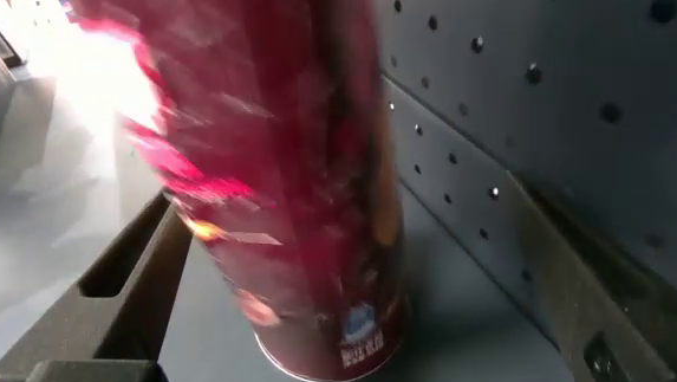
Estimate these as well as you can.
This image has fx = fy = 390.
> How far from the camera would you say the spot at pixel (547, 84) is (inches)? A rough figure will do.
approximately 5 in
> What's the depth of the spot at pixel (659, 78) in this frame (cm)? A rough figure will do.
approximately 9 cm
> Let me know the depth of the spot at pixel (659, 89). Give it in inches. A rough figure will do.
approximately 4 in
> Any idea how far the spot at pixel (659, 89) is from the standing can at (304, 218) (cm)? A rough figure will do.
approximately 9 cm
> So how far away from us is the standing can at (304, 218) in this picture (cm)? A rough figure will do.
approximately 10 cm
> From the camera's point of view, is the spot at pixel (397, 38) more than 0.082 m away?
yes
